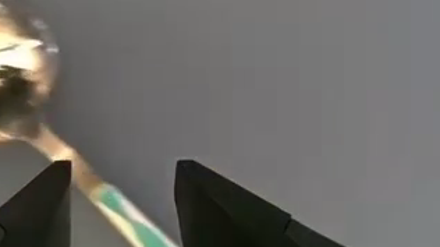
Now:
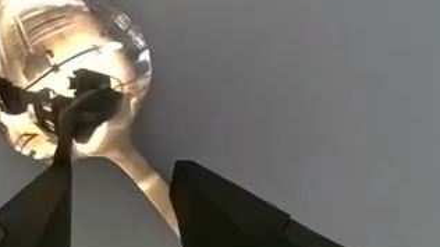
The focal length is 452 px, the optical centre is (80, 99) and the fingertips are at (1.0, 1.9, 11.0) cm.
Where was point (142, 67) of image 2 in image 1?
[51, 58]
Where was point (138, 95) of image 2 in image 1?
[48, 83]
